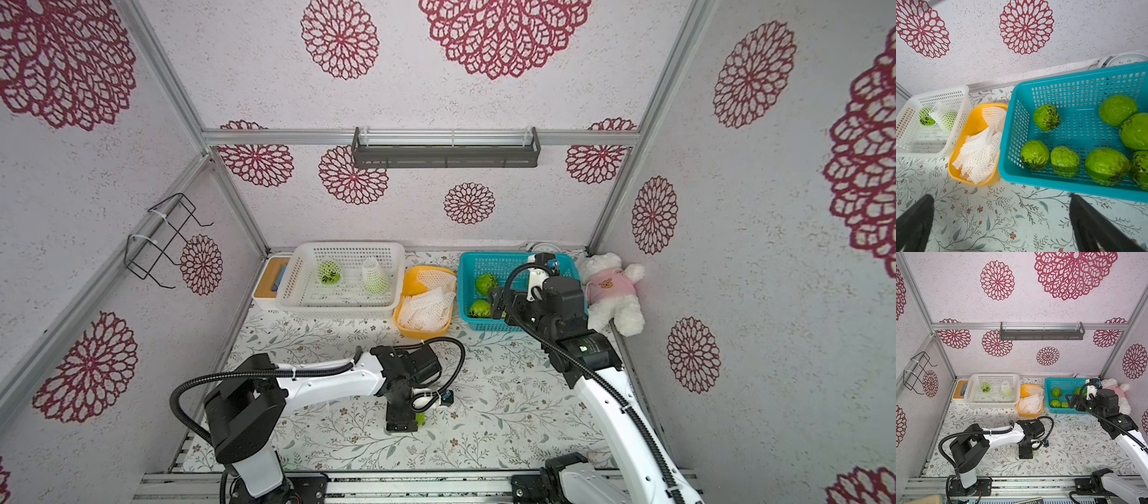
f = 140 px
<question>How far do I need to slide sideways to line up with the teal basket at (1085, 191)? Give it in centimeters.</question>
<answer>11.5 to the right</answer>
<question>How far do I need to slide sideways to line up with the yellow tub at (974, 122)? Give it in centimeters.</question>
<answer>10.4 to the left</answer>
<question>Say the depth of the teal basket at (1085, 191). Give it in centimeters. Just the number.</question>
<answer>19.5</answer>
